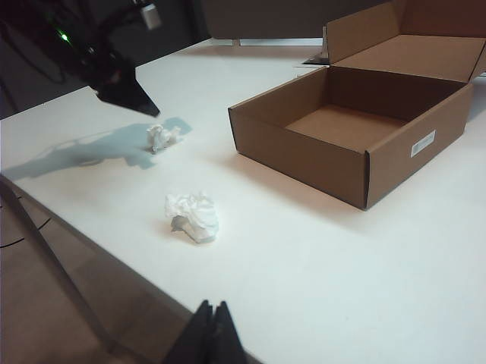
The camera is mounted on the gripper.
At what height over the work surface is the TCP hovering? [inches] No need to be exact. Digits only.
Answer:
5
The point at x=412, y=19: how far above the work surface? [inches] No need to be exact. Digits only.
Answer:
3
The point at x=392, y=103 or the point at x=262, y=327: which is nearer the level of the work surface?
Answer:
point at x=262, y=327
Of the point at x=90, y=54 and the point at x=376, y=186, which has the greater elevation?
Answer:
point at x=90, y=54
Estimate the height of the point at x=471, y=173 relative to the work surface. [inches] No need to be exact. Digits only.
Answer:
0
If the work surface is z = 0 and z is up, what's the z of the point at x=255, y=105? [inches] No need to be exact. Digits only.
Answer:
2
